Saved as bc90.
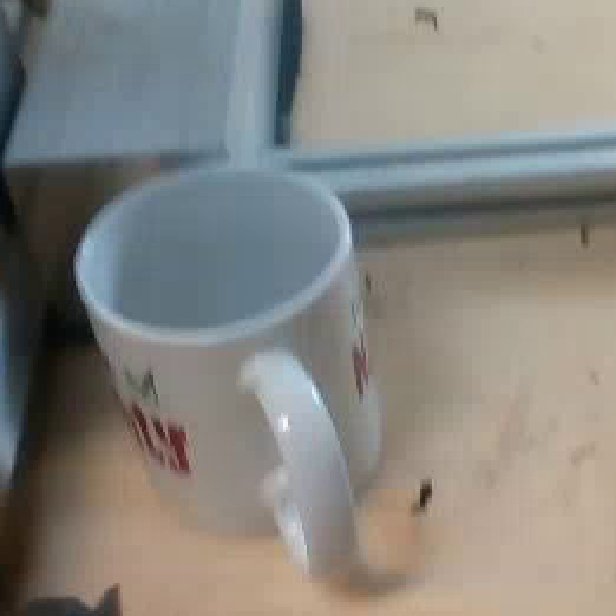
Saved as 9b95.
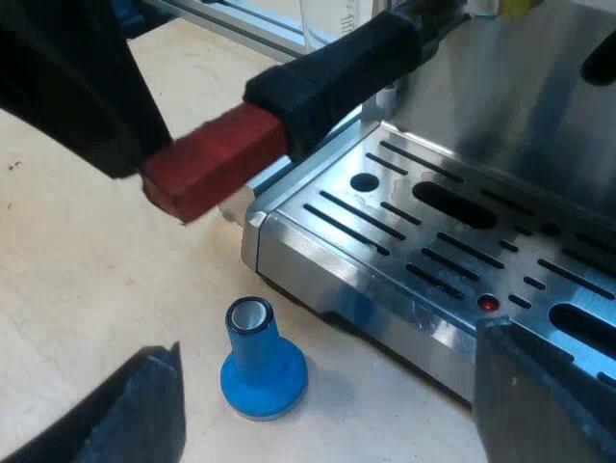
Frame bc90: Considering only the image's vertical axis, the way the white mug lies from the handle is up.
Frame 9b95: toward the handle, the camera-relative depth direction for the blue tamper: closer
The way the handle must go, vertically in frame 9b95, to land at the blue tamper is down.
